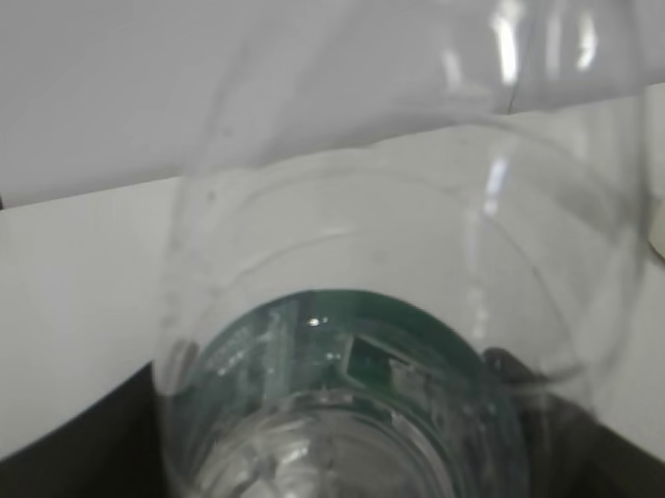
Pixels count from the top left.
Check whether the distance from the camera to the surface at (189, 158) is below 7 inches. no
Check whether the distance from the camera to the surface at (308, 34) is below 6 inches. no
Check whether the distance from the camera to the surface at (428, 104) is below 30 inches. yes
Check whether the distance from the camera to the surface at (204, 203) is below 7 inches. no
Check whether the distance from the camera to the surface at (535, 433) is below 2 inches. no
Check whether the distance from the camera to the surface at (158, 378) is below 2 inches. no
